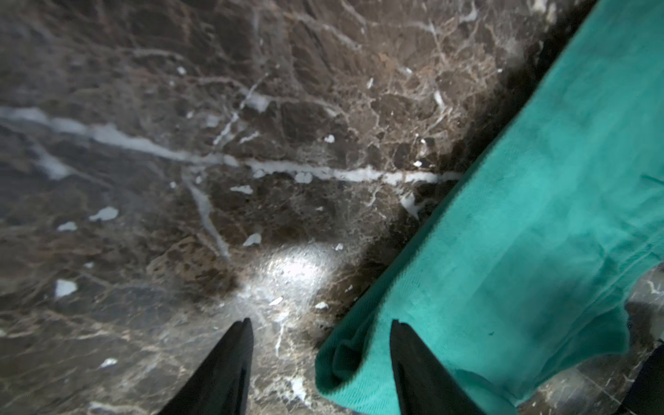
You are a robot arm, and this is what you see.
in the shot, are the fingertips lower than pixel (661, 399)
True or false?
false
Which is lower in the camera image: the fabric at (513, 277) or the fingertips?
the fingertips
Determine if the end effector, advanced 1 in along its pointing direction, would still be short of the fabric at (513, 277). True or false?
true
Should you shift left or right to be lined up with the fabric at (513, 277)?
right
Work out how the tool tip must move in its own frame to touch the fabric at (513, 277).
right by 5.1 in / down by 1.1 in / forward by 2.3 in
